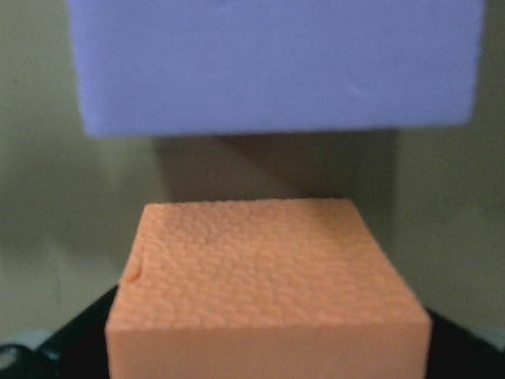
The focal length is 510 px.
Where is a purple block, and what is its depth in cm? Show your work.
Pixel: (231, 14)
Edges: (70, 15), (482, 15)
Span in the image = 482 - 70 = 412 px
True span ≈ 6.1 cm
Depth = focal length × true span / span in the image = 510 × 6.1 / 412 = 7.6 cm
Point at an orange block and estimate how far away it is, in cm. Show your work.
Pixel: (258, 308)
Edges: (112, 308), (421, 308)
Span in the image = 421 - 112 = 309 px
True span ≈ 5.8 cm
Depth = focal length × true span / span in the image = 510 × 5.8 / 309 = 9.6 cm
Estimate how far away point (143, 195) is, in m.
0.15
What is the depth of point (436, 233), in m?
0.15
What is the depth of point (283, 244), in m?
0.12
